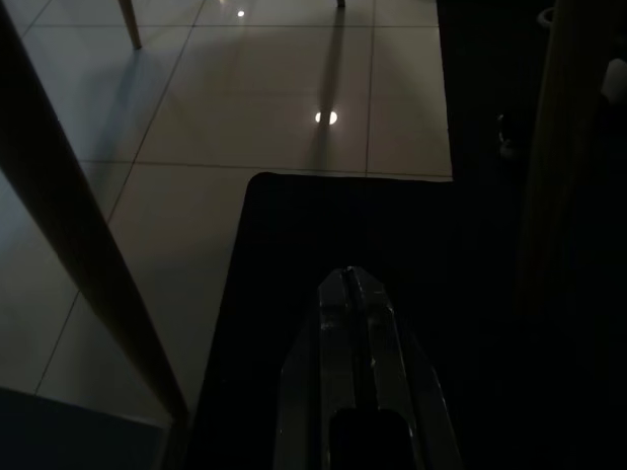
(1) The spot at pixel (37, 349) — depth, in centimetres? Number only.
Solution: 81.4
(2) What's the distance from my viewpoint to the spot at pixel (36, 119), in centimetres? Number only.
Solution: 27.3
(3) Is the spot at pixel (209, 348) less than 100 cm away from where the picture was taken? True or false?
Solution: True.
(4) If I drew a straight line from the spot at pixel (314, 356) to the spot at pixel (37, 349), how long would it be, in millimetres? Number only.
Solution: 935
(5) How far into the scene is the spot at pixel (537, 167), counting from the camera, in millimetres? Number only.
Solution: 495
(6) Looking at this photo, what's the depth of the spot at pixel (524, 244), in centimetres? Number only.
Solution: 60.6
